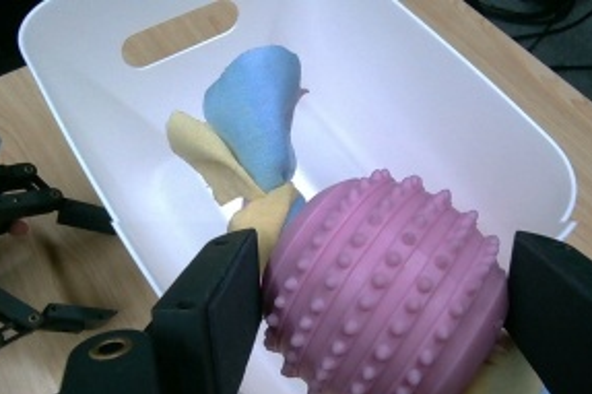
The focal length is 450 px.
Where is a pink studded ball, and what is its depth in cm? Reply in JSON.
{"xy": [386, 277], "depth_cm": 8.6}
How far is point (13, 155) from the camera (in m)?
0.368
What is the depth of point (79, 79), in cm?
27.1
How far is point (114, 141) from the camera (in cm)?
30.4
